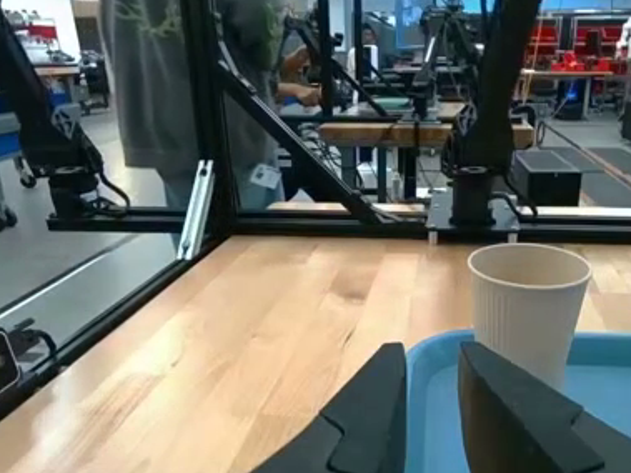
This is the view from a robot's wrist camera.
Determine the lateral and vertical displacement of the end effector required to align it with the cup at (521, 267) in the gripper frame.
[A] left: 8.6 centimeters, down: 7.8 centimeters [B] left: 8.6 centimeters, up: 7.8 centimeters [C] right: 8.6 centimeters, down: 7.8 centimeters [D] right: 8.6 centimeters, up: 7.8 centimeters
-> [C] right: 8.6 centimeters, down: 7.8 centimeters
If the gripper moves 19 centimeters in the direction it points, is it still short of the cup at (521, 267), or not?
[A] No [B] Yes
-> [B] Yes
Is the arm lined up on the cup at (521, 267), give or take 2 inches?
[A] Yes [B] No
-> [B] No
